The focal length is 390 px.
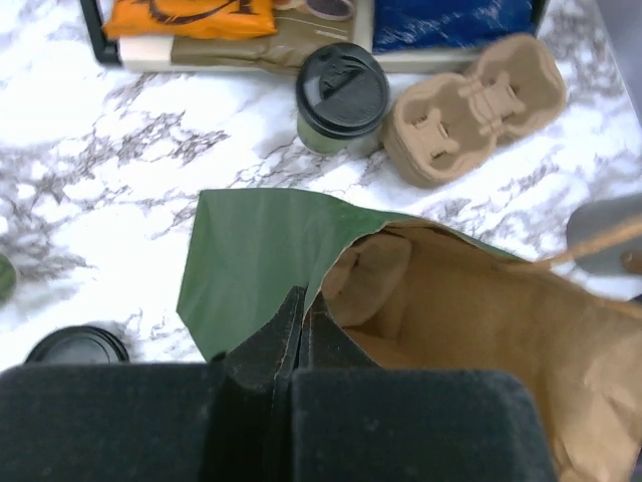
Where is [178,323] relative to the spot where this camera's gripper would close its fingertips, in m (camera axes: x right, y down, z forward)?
(-0.152, 0.066, 0.277)

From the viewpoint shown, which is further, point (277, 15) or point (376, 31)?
point (376, 31)

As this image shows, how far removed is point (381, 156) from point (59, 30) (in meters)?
0.384

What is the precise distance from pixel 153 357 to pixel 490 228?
0.430m

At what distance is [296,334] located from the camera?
0.316 ft

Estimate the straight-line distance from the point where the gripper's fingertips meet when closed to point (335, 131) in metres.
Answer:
0.244

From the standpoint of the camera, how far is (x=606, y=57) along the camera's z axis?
0.560m

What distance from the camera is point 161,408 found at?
32 millimetres

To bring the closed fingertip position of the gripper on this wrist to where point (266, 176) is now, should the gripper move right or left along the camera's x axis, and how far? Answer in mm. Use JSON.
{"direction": "left", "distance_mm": 60}

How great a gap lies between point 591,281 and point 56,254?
2.152ft

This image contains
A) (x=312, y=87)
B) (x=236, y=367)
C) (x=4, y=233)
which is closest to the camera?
(x=236, y=367)

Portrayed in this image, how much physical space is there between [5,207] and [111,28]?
21.3cm

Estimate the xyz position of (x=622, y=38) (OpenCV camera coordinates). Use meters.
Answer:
(0.436, -0.302, 0.569)

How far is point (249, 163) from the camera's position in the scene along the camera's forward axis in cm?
45.2

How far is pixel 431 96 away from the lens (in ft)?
1.368

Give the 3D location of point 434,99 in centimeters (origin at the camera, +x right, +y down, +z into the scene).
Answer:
(12.1, -15.9, 42.6)

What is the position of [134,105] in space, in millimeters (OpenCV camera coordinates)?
(-209, -155, 432)

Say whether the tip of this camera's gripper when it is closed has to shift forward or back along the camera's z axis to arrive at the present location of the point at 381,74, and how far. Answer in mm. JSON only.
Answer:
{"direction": "forward", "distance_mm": 213}

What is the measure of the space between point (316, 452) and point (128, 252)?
0.444 meters

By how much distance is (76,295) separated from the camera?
16.08 inches

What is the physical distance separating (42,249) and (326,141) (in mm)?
315

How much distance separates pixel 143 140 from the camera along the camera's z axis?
0.432m

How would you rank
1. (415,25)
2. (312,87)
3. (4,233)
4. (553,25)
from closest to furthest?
(312,87) → (4,233) → (415,25) → (553,25)

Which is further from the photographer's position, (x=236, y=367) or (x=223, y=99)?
(x=223, y=99)

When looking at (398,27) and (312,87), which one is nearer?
(312,87)

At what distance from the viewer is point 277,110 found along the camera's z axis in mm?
463

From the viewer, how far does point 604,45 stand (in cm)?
56.1
